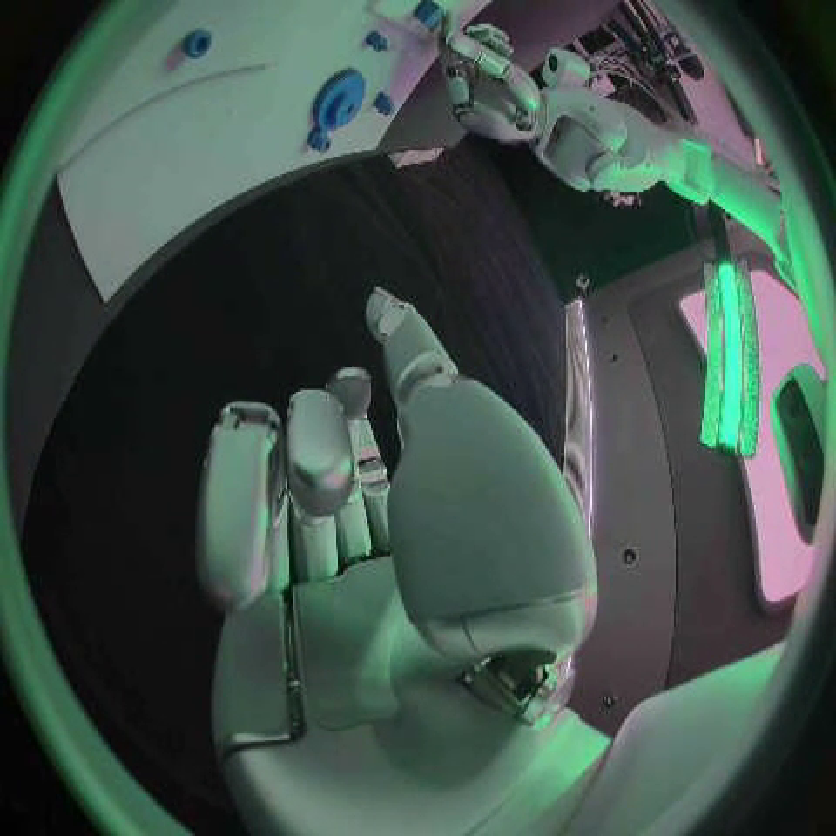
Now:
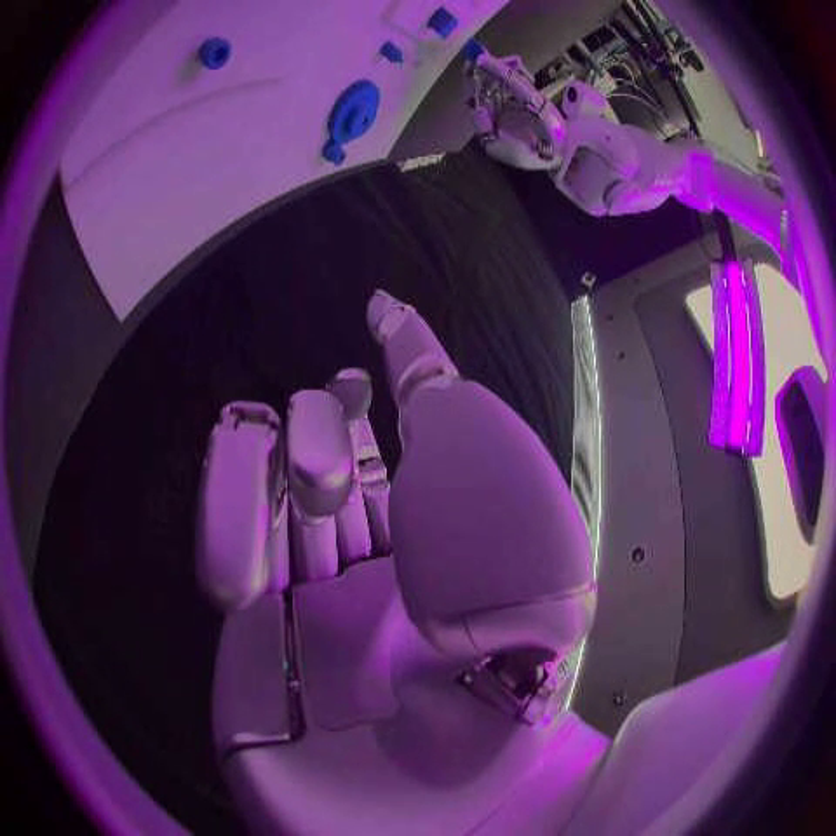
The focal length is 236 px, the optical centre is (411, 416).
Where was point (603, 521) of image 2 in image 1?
[594, 522]
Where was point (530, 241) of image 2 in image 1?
[525, 242]
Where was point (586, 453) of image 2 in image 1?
[577, 454]
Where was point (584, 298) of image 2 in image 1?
[578, 300]
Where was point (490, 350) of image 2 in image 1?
[482, 349]
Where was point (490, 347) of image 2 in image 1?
[482, 345]
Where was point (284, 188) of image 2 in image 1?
[271, 175]
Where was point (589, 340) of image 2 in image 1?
[582, 341]
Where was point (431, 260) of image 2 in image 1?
[424, 256]
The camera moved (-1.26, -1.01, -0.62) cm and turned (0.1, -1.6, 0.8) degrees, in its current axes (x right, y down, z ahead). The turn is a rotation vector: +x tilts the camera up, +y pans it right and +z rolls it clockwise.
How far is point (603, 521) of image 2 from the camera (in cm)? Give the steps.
In image 1: (594, 522)
Lens distortion: too large to triangulate
Depth ≈ 125.3 cm
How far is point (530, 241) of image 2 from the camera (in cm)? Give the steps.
In image 1: (525, 242)
Lens distortion: too large to triangulate
Depth ≈ 181.3 cm
